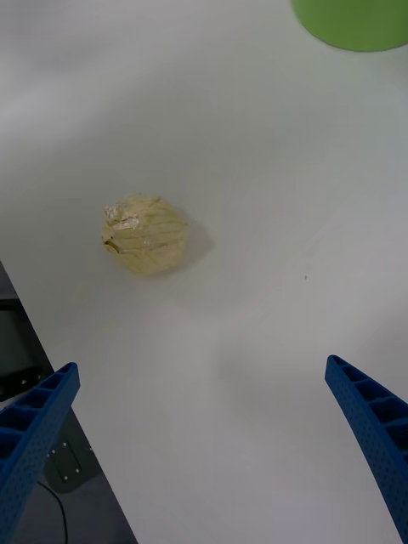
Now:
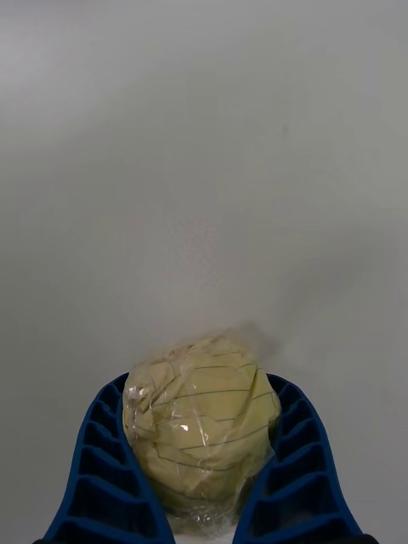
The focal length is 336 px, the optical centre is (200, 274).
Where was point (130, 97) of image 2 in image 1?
[109, 106]
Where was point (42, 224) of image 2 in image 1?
[69, 172]
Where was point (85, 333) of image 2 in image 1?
[94, 220]
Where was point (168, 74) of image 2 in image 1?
[127, 93]
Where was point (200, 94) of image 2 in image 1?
[142, 100]
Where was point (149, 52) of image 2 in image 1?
[116, 83]
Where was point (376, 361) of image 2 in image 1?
[233, 211]
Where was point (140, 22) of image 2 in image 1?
[111, 70]
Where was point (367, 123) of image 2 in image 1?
[222, 103]
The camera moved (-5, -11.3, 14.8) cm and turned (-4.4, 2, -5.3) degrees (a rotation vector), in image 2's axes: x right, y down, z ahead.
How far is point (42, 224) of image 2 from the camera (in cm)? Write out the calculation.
Same point in image 1: (69, 172)
Lens distortion: small
Without the rotation = (69, 172) rotated by (4.4, -2, 5.3) degrees = (63, 129)
Parallax in y = 129 - 224 = -95 px
Pixels from centre = 129 - 274 = -145 px
Depth = (focal length * move down - pixels from centre * move ahead) / parallax = (336 * (-11.3) - (-145) * 14.8) / (-95) = (-3796.8 - (-2146)) / (-95) = -1650.8 / (-95) = 17.4 cm
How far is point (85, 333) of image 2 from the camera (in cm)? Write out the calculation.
Same point in image 1: (94, 220)
Lens distortion: small
Without the rotation = (94, 220) rotated by (4.4, -2, 5.3) degrees = (86, 182)
Parallax in y = 182 - 333 = -151 px
Pixels from centre = 182 - 274 = -92 px
Depth = (focal length * move down - pixels from centre * move ahead) / parallax = (336 * (-11.3) - (-92) * 14.8) / (-151) = (-3796.8 - (-1361.6)) / (-151) = -2435.2 / (-151) = 16.1 cm
